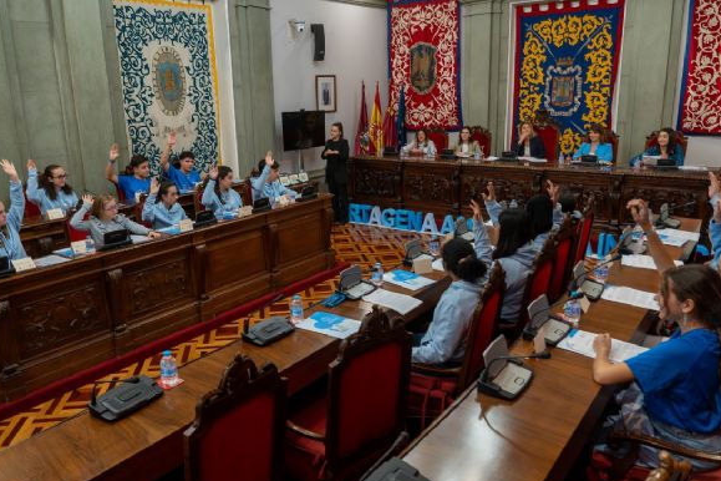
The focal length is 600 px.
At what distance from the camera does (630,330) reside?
3040 millimetres

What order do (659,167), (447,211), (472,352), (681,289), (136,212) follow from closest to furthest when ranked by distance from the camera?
(681,289)
(472,352)
(136,212)
(659,167)
(447,211)

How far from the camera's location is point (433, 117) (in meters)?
10.5

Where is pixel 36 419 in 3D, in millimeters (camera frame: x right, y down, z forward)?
(-2062, 1138, 3755)

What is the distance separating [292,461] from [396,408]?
1.69 feet

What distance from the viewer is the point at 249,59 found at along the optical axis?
820cm

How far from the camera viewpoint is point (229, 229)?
523 cm

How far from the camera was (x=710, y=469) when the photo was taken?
2.25 m

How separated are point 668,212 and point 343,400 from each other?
4.25 metres

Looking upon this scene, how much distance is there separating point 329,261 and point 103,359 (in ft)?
8.81

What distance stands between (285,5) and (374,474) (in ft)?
26.7

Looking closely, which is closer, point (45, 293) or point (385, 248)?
point (45, 293)

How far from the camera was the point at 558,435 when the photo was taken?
2.16m

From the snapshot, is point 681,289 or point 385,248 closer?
point 681,289

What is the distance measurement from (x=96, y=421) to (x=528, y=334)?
1.98 meters

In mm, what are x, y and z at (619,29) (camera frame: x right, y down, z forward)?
(3696, -3014, 8691)

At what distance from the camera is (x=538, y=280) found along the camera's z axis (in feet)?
11.6

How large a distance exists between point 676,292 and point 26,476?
241 cm

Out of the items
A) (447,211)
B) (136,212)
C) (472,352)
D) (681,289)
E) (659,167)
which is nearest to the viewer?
(681,289)

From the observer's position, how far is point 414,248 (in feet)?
14.3

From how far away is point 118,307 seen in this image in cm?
443

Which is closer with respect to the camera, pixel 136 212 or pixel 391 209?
pixel 136 212

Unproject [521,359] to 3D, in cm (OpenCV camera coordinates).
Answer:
(71, 53, 268)
